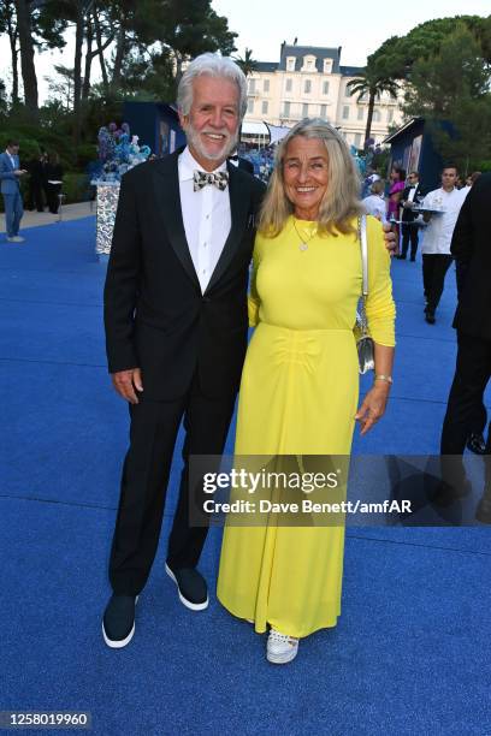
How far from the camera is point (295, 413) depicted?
83.1 inches

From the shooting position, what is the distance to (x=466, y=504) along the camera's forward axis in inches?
137

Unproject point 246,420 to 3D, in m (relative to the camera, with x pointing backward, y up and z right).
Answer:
(-2.21, -0.18, 0.00)

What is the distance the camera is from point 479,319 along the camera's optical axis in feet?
10.3

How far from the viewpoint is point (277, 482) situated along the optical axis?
2.17 meters

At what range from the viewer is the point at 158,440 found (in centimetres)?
221

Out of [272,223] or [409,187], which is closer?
[272,223]

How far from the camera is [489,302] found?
3.12m

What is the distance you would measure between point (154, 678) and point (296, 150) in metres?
1.80

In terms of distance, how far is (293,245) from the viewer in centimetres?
203

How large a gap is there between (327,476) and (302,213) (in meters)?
0.90

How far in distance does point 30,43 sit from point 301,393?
83.0 feet

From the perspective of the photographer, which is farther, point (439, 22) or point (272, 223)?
point (439, 22)

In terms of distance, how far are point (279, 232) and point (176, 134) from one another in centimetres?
3470

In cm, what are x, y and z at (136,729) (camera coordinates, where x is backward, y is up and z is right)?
(-192, -110, -33)

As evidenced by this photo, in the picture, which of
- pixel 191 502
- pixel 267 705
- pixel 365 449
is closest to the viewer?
pixel 267 705

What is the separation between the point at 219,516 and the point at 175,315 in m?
1.48

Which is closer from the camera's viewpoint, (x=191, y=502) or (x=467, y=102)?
(x=191, y=502)

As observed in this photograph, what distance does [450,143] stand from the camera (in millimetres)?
29219

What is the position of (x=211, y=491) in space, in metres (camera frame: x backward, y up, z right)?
(-2.51, -0.49, -0.14)

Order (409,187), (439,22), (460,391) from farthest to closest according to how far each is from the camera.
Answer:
1. (439,22)
2. (409,187)
3. (460,391)

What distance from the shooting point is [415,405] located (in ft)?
16.1

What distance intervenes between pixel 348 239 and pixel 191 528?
4.14ft
